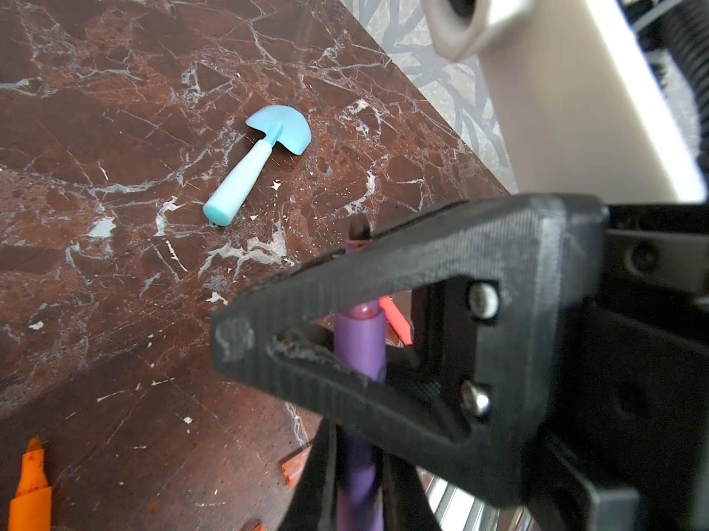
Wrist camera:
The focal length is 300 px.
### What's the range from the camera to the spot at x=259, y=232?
30 cm

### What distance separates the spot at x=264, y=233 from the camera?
30 cm

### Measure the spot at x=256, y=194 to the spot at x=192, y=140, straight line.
8 cm

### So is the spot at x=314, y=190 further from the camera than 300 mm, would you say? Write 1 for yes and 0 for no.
1

